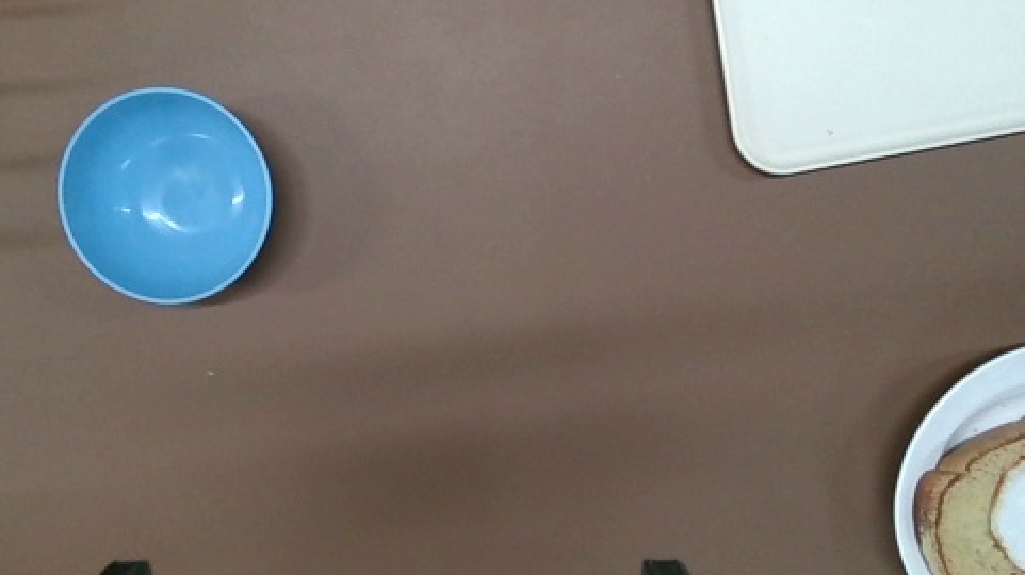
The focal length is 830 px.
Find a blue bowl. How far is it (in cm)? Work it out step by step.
Position in the image: (163, 184)
Edges: (87, 118), (241, 272)
Apparent span = √((241 − 87)² + (272 − 118)²) = 218 px
Physical span ≈ 13.3 cm
Depth = focal length × physical span ÷ apparent span = 830 × 13.3 ÷ 218 = 50.6 cm
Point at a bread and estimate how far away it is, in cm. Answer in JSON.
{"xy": [968, 561], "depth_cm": 52.1}
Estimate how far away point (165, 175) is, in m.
0.55
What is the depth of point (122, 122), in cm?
52.1
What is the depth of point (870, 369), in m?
0.56
